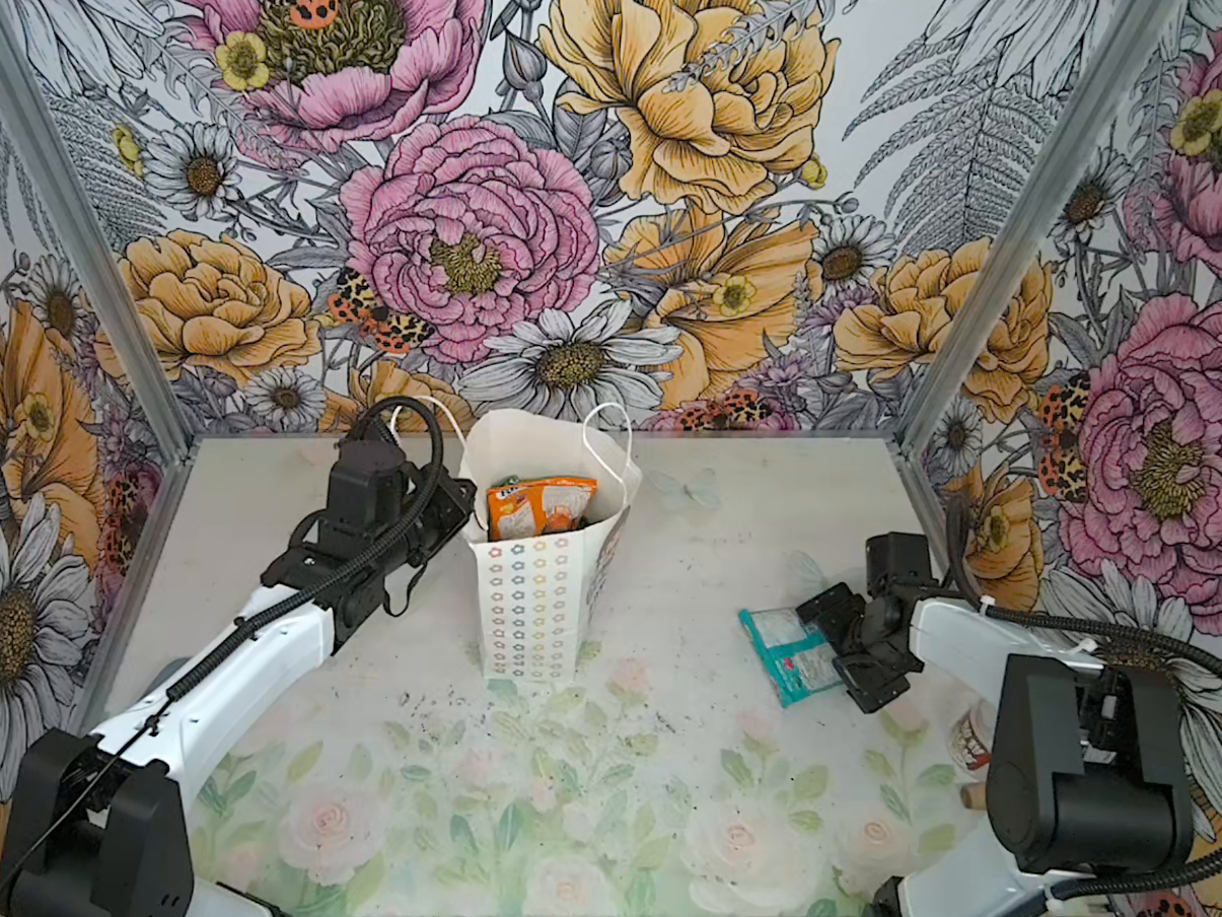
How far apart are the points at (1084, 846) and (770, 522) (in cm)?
73.2
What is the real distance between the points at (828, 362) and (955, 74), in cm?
41.0
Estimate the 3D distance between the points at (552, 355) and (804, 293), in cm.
36.6
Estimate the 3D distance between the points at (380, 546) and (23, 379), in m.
0.57
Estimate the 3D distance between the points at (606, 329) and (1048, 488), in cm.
60.8
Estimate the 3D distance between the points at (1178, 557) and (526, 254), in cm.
80.6
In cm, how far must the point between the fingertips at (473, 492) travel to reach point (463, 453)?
4.4
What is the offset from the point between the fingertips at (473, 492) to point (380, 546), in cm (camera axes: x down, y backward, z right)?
4.7, 24.2, -5.9
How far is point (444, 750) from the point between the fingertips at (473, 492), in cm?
31.4
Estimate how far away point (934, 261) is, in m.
1.04
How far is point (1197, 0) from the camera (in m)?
0.76
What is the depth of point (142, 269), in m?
1.04
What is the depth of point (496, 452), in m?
0.94
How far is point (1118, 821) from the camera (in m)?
0.47
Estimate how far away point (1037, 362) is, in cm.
98.7
